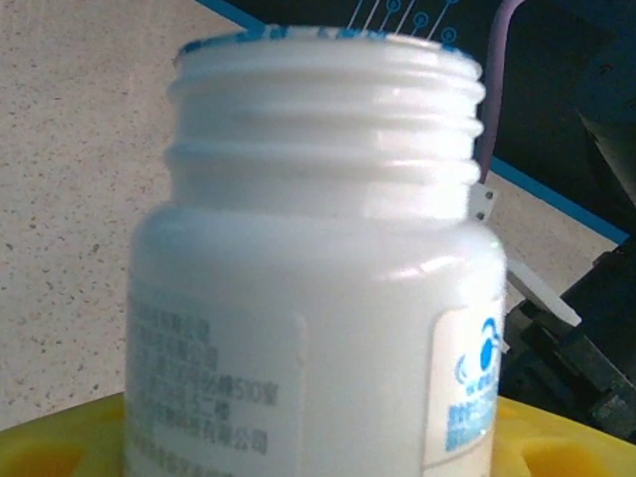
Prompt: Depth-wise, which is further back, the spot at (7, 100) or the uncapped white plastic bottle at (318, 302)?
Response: the spot at (7, 100)

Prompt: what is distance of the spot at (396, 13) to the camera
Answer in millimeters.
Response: approximately 639 millimeters

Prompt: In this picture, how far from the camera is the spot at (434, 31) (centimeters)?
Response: approximately 63.5 centimeters

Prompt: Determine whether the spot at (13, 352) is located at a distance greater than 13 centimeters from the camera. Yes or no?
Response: yes

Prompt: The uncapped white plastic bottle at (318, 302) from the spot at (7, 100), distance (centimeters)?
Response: approximately 42.0 centimeters

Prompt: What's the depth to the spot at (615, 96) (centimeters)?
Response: approximately 19.7 centimeters

